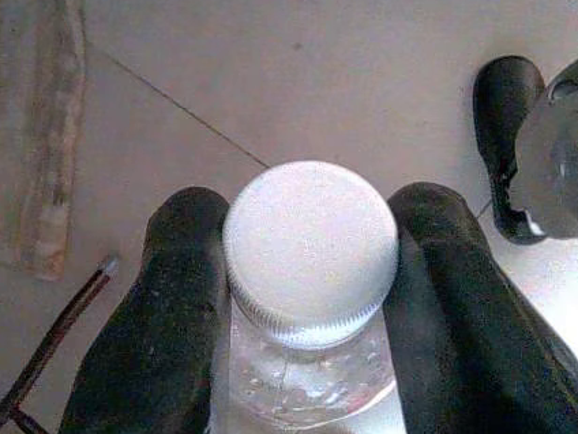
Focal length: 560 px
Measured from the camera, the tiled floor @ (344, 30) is 60.7 centimeters away.
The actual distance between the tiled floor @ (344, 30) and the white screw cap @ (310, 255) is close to 56.7 centimeters.
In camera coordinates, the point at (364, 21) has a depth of 59.9 centimeters.
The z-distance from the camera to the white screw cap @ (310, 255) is 8.4 centimeters.
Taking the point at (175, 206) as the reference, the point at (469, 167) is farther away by 52.1 centimeters.
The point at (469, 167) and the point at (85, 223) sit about 50.9 centimeters from each other.
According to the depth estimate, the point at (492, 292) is 6.8 centimeters from the camera.
